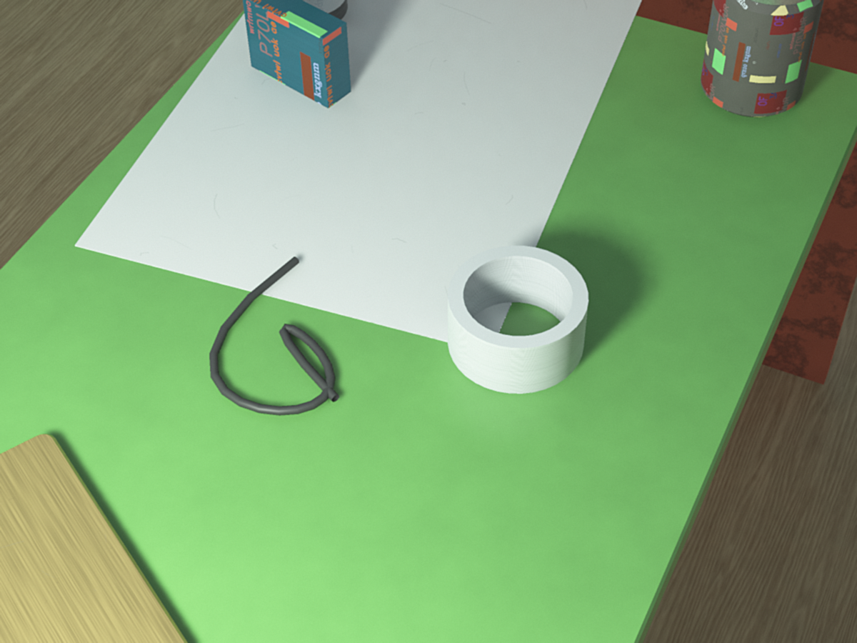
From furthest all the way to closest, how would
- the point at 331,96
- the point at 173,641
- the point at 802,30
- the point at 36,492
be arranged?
1. the point at 331,96
2. the point at 802,30
3. the point at 36,492
4. the point at 173,641

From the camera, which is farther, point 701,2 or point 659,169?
point 701,2

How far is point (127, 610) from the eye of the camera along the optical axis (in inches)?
34.47

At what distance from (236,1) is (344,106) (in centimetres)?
149.6

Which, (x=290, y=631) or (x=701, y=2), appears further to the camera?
(x=701, y=2)

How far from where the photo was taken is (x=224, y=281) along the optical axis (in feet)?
3.529

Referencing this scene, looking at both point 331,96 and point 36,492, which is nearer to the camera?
point 36,492

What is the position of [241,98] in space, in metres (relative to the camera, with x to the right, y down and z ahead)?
(-0.158, -0.189, 1.219)

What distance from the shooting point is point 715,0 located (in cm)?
114.7

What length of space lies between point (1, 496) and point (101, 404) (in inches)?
3.94

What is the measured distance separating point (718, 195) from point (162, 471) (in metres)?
0.484

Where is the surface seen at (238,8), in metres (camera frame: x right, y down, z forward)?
(-0.345, -0.566, 2.607)

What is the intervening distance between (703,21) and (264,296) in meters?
0.823

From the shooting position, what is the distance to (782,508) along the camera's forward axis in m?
1.865

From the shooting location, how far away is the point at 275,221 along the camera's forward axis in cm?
111.8

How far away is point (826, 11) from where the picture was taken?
1.596 metres

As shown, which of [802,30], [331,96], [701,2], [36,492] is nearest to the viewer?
[36,492]

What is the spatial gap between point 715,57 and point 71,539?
635mm

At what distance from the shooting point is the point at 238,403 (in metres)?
0.991

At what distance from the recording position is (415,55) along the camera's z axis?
1255 millimetres

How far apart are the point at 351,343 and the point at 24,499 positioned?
0.823ft

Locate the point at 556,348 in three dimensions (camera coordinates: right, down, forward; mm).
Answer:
(87, 18, 975)

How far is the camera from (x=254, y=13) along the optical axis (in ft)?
3.924
